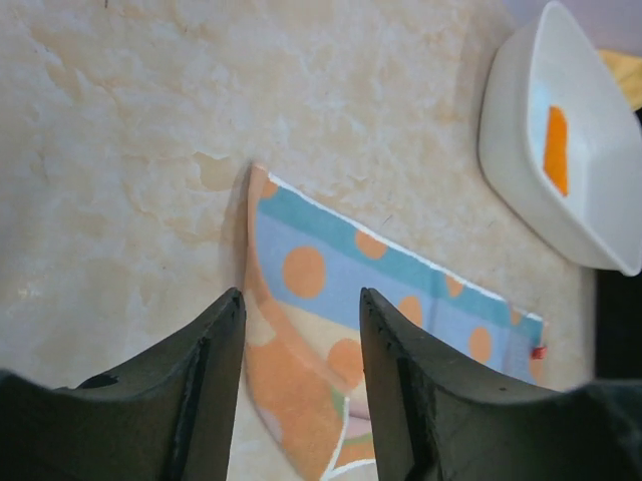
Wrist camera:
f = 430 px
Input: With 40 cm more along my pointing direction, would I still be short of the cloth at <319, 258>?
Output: no
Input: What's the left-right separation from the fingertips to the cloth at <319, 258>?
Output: right: 0.015 m
